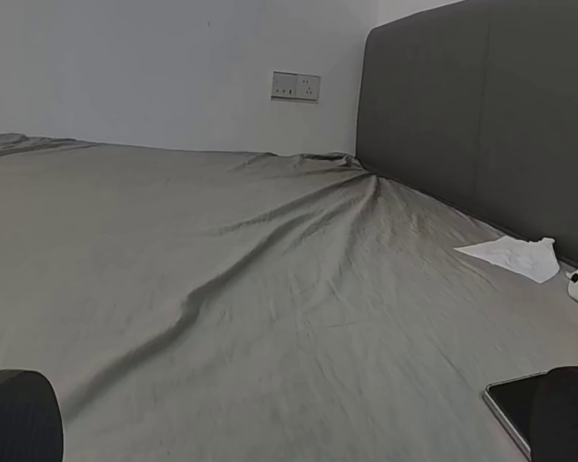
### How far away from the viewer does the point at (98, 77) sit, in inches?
about 50.7 inches

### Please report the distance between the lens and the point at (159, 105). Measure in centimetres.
about 136.9 centimetres

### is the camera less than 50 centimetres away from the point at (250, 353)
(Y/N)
Y

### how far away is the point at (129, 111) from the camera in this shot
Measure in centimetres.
about 135.2 centimetres

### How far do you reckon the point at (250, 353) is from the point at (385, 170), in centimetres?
about 101.9 centimetres

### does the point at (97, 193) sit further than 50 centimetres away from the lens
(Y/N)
Y

